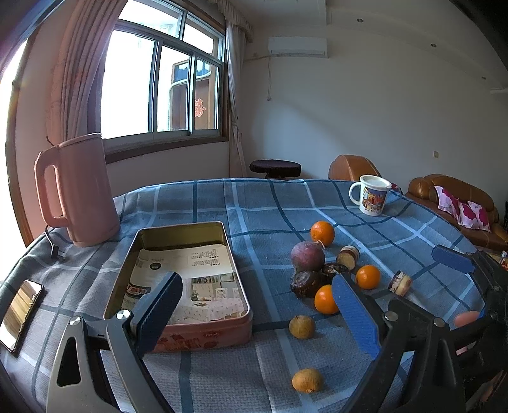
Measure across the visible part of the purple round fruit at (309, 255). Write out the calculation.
True span ≈ 4.8 cm
Opposite edges: (290, 257), (324, 255)
Span in pixels = sqrt((324 - 290)^2 + (257 - 255)^2) = 34 px
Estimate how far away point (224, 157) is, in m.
2.416
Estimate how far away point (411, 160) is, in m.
1.977
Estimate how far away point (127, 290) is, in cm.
20.3
